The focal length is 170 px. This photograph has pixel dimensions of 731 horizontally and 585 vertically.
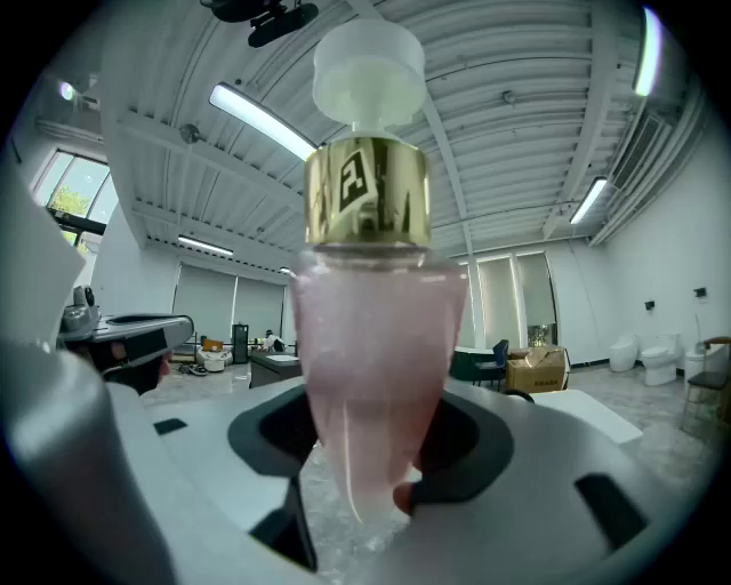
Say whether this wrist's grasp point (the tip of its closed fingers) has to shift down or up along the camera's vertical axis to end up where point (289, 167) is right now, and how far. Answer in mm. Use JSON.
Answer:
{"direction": "up", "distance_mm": 1580}

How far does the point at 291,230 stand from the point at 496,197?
3.65 metres

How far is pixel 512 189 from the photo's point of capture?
6.175ft

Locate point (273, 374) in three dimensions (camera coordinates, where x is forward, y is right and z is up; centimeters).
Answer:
(143.3, -90.5, -78.1)

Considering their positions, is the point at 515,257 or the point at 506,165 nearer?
the point at 506,165

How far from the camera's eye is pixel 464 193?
2166mm

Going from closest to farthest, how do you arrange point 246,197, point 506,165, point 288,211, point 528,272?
point 506,165 < point 246,197 < point 288,211 < point 528,272

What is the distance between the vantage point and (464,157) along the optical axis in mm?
1559

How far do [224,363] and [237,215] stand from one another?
346.9cm

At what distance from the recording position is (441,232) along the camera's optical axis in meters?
3.30

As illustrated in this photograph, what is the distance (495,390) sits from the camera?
87.56 inches

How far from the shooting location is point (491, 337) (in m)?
3.43

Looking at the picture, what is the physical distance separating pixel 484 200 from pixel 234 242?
493.8cm

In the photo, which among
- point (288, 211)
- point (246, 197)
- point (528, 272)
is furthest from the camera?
point (528, 272)

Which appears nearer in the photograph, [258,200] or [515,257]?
[258,200]

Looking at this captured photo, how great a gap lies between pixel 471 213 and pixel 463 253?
1341mm

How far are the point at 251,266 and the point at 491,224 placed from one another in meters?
6.67

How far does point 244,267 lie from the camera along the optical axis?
486.0 centimetres

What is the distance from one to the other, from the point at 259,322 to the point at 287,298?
129.6cm

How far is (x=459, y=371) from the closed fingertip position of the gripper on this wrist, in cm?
376.2

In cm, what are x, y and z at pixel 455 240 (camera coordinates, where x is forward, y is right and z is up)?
(359.9, 196.5, 117.8)

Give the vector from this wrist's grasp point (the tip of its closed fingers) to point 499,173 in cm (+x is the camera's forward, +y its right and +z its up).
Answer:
(156.4, 172.8, 162.0)

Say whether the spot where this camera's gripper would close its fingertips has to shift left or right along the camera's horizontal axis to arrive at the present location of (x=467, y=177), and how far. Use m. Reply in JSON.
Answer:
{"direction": "right", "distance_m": 1.322}

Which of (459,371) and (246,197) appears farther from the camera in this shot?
(459,371)

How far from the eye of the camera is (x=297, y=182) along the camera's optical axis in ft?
6.51

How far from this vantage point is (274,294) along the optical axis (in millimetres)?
5848

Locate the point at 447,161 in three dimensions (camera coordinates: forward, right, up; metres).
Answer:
(1.469, 0.826, 1.376)
